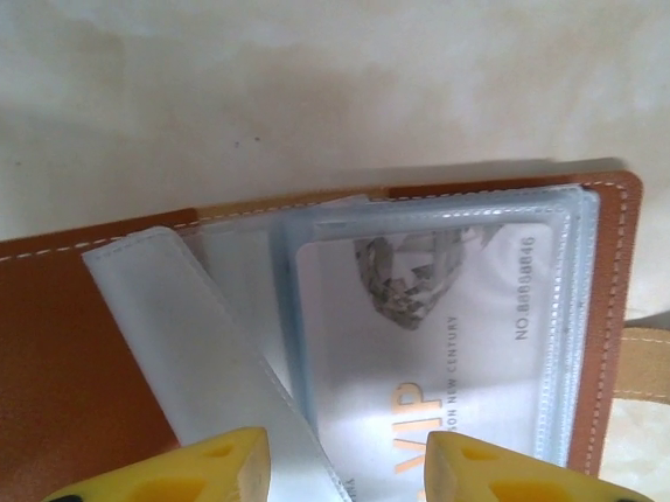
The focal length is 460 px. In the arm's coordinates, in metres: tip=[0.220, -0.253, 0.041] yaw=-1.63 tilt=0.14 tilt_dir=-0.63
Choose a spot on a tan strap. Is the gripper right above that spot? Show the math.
Tan strap: pixel (667, 367)
Spot straight below the gripper: (342, 406)
Gap right in the picture: about 0.089 m
Gap up in the picture: about 0.001 m
Picture right, in the arm's axes = (cos(yaw), sin(yaw)) = (cos(-1.63), sin(-1.63)) = (-0.059, -0.998)
Picture up, in the arm's axes = (-sin(yaw), cos(yaw)) = (0.998, -0.059)
Move = gap right * picture right + gap up * picture up = 0.089 * (-0.059, -0.998) + 0.001 * (0.998, -0.059) = (-0.004, -0.089) m
Goal = tip + move = (0.220, -0.253) + (-0.004, -0.089) = (0.216, -0.342) m
Distance to move = sqrt((-0.004)^2 + (-0.089)^2) = 0.089 m
Lined up (within 0.02 m)? 0.089 >= 0.02, so no
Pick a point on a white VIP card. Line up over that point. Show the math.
White VIP card: pixel (425, 323)
Spot straight below the gripper: (342, 406)
Gap right in the picture: about 0.019 m
Gap up in the picture: about 0.021 m
Picture right, in the arm's axes = (cos(yaw), sin(yaw)) = (cos(-1.63), sin(-1.63)) = (-0.059, -0.998)
Picture up, in the arm's axes = (-sin(yaw), cos(yaw)) = (0.998, -0.059)
Move = gap right * picture right + gap up * picture up = 0.019 * (-0.059, -0.998) + 0.021 * (0.998, -0.059) = (0.020, -0.020) m
Goal = tip + move = (0.220, -0.253) + (0.020, -0.020) = (0.240, -0.273) m
Distance to move = sqrt(0.020^2 + (-0.020)^2) = 0.028 m
Lined up before the move (within 0.02 m)? 0.028 >= 0.02, so no
